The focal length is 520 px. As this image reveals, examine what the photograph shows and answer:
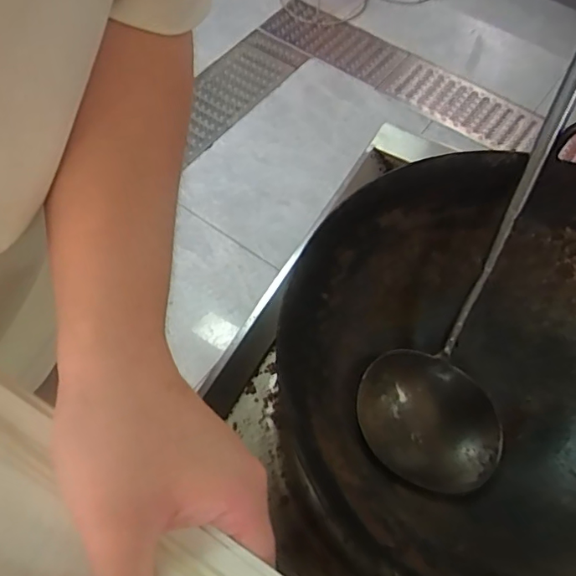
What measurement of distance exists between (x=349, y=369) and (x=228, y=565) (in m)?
0.27

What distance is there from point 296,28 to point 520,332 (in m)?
1.90

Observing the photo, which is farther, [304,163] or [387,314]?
[304,163]

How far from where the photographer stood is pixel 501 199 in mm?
476

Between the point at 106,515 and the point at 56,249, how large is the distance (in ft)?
0.42

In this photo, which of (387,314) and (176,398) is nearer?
(176,398)

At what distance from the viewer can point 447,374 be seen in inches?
18.51

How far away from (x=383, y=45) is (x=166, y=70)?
195.2cm

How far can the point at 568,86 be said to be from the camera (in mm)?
454

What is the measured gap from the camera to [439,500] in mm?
432

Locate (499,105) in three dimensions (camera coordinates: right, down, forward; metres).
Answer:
(0.761, -0.655, 1.901)

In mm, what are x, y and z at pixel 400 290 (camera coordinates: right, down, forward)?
(112, 2, 517)

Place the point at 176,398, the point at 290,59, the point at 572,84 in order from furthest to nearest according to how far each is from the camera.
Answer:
the point at 290,59 → the point at 572,84 → the point at 176,398

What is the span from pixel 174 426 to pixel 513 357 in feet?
1.36

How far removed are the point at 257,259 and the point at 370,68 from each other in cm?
93.4

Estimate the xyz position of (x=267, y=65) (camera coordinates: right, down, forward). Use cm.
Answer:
(-7.7, -82.9, 196.0)

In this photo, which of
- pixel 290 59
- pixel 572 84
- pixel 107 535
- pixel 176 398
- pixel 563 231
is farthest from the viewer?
pixel 290 59

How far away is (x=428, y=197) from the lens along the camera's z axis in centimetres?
49.7

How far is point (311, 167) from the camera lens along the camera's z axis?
5.522 ft

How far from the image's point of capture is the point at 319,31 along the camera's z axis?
2.08 meters

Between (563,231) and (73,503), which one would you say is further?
(563,231)

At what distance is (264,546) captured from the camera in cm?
21.8

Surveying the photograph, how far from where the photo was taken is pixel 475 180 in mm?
493
